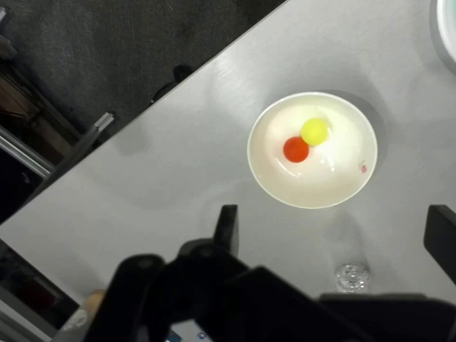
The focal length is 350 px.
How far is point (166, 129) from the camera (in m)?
0.572
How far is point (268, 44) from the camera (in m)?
0.487
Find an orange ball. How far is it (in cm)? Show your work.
Pixel: (296, 150)
Edge pixels: (286, 140), (305, 159)
Apparent span = √((305 − 286)² + (159 − 140)²) = 27 px
Actual span ≈ 3.9 cm
Depth = focal length × actual span / apparent span = 350 × 3.9 / 27 = 50.6 cm
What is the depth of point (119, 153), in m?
0.606
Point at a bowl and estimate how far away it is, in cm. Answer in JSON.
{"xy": [306, 194], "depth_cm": 53.3}
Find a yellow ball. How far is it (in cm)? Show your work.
Pixel: (314, 131)
Edge pixels: (313, 118), (315, 146)
Apparent span = √((315 − 313)² + (146 − 118)²) = 28 px
Actual span ≈ 4.0 cm
Depth = focal length × actual span / apparent span = 350 × 4.0 / 28 = 50.0 cm
